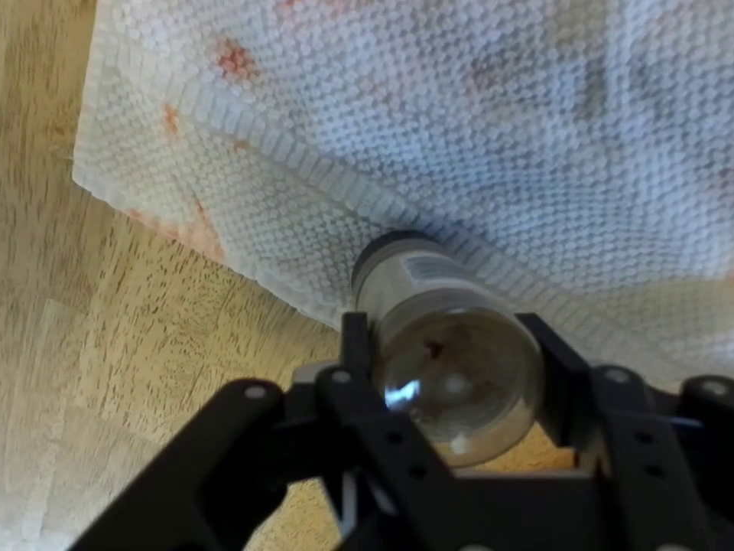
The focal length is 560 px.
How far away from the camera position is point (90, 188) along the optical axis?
0.250 metres

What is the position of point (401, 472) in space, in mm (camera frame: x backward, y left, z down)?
(-88, -5, 31)

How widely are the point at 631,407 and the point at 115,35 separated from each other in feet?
0.696

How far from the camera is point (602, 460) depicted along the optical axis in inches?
3.81

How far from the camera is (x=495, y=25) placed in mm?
190

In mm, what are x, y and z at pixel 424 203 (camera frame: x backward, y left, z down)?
(-230, -23, -29)

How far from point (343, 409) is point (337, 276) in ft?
0.491

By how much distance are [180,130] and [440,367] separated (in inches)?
5.84

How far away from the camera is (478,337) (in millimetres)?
149

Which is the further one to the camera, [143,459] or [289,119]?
[143,459]

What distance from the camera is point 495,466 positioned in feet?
1.037

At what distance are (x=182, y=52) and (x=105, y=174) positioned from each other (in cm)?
7.0

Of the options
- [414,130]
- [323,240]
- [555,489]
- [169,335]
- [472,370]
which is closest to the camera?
[555,489]

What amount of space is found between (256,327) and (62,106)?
0.135 m

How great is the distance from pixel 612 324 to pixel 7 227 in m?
0.294

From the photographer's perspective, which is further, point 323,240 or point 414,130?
point 323,240

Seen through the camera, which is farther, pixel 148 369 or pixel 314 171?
pixel 148 369

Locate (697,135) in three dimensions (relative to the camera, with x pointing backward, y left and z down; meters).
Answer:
(-0.201, -0.115, -0.049)

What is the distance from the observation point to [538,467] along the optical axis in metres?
0.314

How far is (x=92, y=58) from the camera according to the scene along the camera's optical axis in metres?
0.217

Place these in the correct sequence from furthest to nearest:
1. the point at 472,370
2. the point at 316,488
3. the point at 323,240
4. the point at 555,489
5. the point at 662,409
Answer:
the point at 316,488 > the point at 323,240 > the point at 472,370 > the point at 662,409 > the point at 555,489

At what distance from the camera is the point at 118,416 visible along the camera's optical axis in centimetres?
35.1

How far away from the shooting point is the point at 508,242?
236 mm
